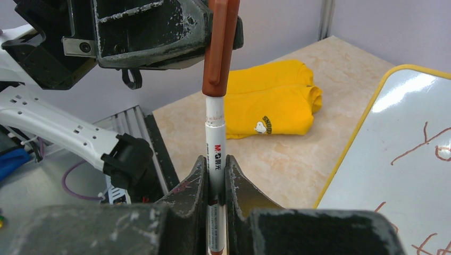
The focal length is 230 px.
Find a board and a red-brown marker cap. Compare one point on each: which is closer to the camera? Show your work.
Board: at (390, 177), depth ~ 31.5 cm
Red-brown marker cap: at (218, 61), depth ~ 9.5 cm
Depths: 9.5 < 31.5
Closer to the camera: red-brown marker cap
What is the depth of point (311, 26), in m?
0.836
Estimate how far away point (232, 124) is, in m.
0.571
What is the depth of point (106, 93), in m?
0.665
